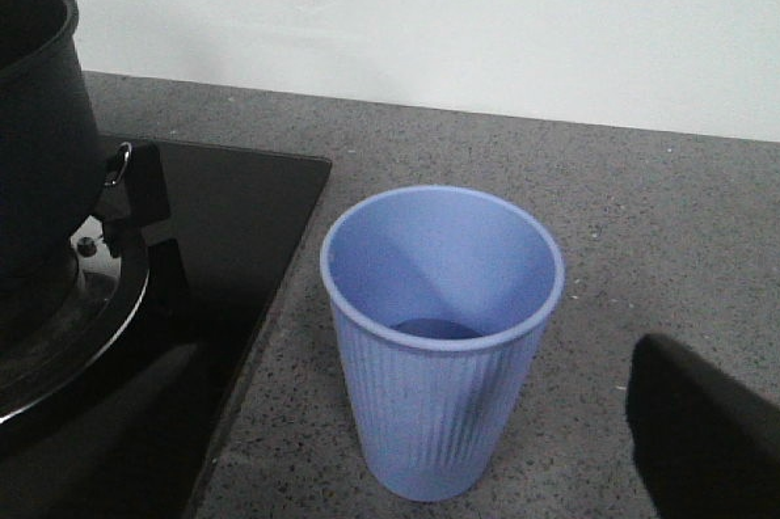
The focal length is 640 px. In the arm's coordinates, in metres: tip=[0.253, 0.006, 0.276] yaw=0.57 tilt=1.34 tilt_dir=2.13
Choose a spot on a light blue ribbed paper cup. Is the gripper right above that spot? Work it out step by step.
Light blue ribbed paper cup: at (426, 265)
Where the gripper would land: below the image
Offset right in the image ≈ 0.004 m
Offset up in the image ≈ 0.129 m
Image right, in the arm's axes = (cos(yaw), sin(yaw)) = (cos(0.57), sin(0.57)) = (0.842, 0.540)
Image up, in the arm's axes = (-sin(yaw), cos(yaw)) = (-0.540, 0.842)
Move = offset right * image right + offset up * image up = 0.004 * (0.842, 0.540) + 0.129 * (-0.540, 0.842) = (-0.066, 0.111) m
Target = tip + move = (0.253, 0.006) + (-0.066, 0.111) = (0.187, 0.117) m
Distance to move = sqrt((-0.066)^2 + 0.111^2) = 0.129 m
Lined up (within 0.02 m)? 0.129 >= 0.02, so no
